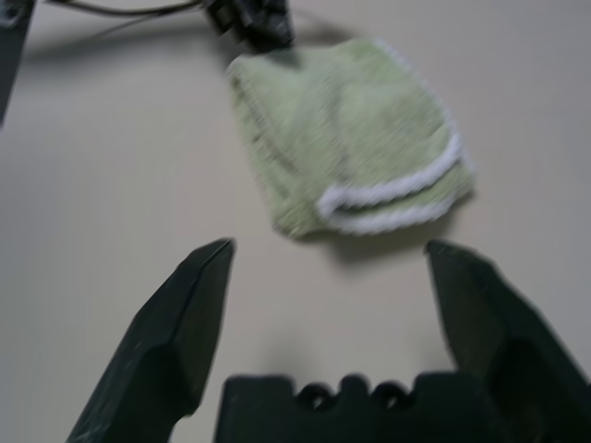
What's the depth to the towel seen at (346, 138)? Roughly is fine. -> Approx. 206 millimetres.
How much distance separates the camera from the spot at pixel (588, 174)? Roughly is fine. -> Approx. 272 millimetres.
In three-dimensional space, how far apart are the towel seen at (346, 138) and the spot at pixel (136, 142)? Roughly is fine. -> Approx. 156 millimetres.
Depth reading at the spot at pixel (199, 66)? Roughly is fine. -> Approx. 324 millimetres.
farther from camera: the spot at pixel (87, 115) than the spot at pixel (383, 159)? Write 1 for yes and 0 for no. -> 1
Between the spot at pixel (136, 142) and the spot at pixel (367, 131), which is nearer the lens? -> The spot at pixel (367, 131).
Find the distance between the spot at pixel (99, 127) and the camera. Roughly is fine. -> Approx. 272 millimetres.
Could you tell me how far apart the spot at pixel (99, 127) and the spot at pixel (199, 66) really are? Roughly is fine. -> Approx. 106 millimetres.
